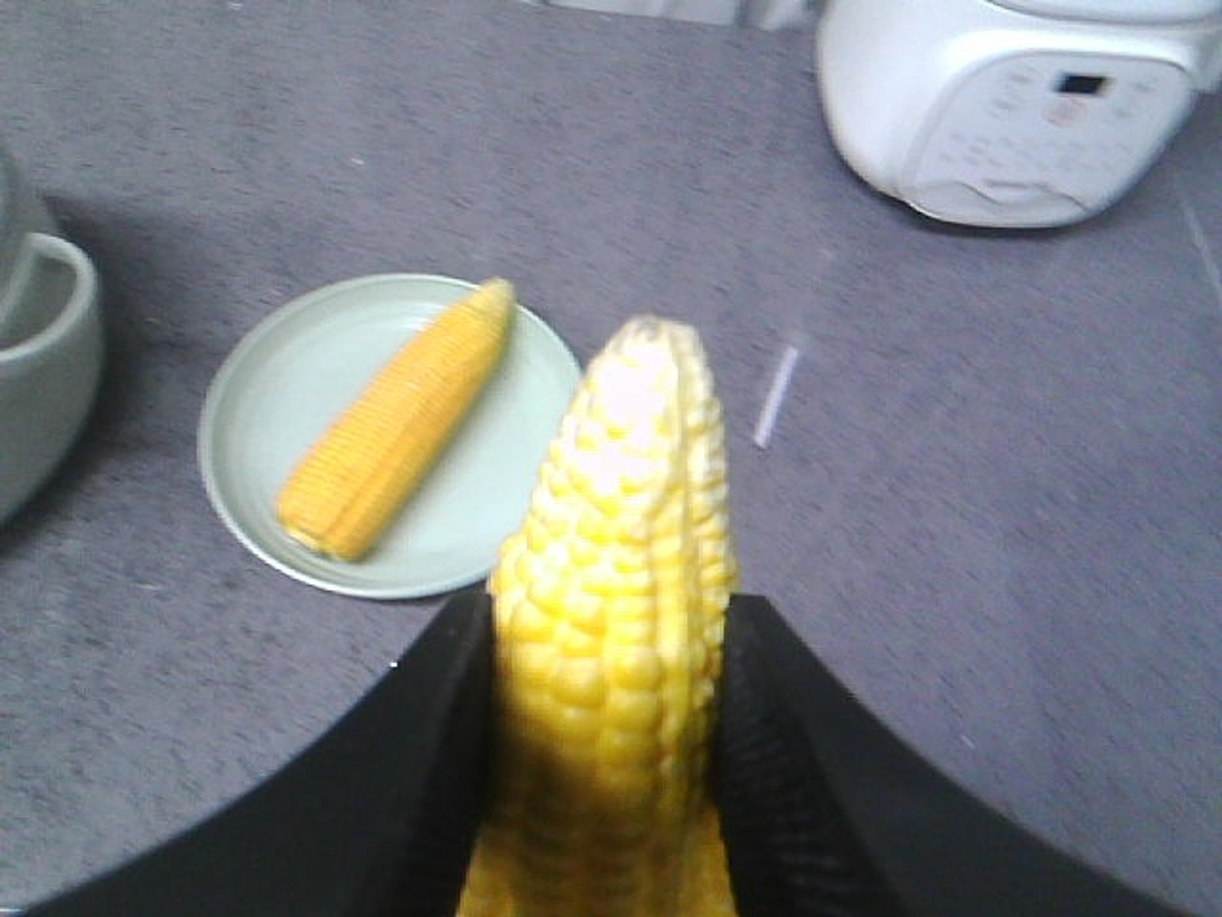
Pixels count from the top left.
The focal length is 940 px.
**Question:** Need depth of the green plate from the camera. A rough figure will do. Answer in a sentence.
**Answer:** By my estimate, the green plate is 504 millimeters from the camera.

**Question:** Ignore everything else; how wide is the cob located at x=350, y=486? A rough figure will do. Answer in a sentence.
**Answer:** The true width of the cob located at x=350, y=486 is 46 millimeters.

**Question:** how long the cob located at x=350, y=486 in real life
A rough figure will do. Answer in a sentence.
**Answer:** The longest visible dimension of the cob located at x=350, y=486 is 171 millimeters.

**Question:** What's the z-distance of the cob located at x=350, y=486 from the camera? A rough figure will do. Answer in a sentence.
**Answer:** The depth of the cob located at x=350, y=486 is 428 millimeters.

